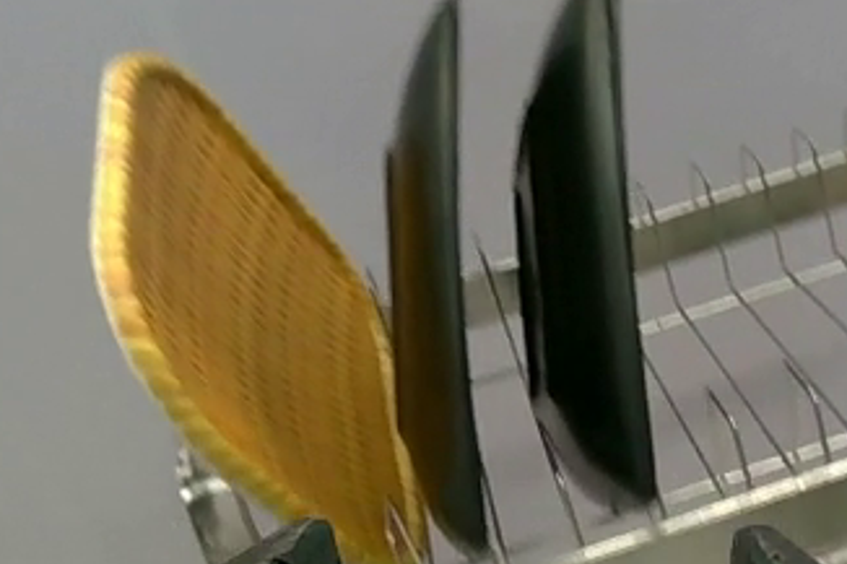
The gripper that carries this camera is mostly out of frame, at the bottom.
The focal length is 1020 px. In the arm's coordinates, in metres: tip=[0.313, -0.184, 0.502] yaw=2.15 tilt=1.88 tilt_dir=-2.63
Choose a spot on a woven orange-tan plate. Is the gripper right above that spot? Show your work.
Woven orange-tan plate: at (248, 318)
Spot straight below the gripper: below the image
Gap right in the image ≈ -0.143 m
Gap up in the image ≈ 0.255 m
Image right, in the arm's axes = (cos(yaw), sin(yaw)) = (cos(2.15), sin(2.15)) = (-0.547, 0.837)
Image up, in the arm's axes = (-sin(yaw), cos(yaw)) = (-0.837, -0.547)
Move = gap right · image right + gap up · image up = -0.143 · (-0.547, 0.837) + 0.255 · (-0.837, -0.547) = (-0.135, -0.259) m
Goal = tip + move = (0.313, -0.184) + (-0.135, -0.259) = (0.178, -0.443) m
Length of the move = √((-0.135)² + (-0.259)²) = 0.292 m
Lined up (within 0.02 m)? 0.292 ≥ 0.02, so no
